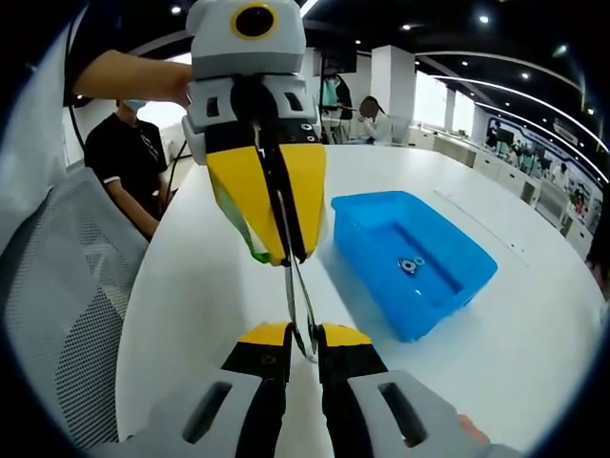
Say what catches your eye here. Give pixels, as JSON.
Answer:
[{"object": "tweezers", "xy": [297, 305]}]

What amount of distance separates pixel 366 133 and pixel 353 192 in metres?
2.19

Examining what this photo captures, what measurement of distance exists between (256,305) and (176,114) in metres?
4.54

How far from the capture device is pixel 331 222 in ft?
0.93

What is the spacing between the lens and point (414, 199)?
0.24 m

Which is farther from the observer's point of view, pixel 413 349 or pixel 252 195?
pixel 413 349

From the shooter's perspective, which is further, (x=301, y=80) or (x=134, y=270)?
(x=134, y=270)

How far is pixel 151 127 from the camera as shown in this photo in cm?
64.2

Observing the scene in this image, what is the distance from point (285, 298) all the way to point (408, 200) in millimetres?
204

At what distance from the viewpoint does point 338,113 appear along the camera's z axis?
79.54 inches

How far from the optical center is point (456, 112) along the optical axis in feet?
11.70

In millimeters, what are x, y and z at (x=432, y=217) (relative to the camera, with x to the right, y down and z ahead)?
(156, -21, 216)

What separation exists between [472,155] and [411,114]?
73.28 inches

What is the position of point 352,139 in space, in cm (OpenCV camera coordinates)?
(54.6, -113.1, 220.0)

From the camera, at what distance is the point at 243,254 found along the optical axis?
22.5 cm

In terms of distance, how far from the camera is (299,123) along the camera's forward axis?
0.314 ft

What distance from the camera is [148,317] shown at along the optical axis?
0.14 m

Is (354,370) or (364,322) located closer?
(354,370)
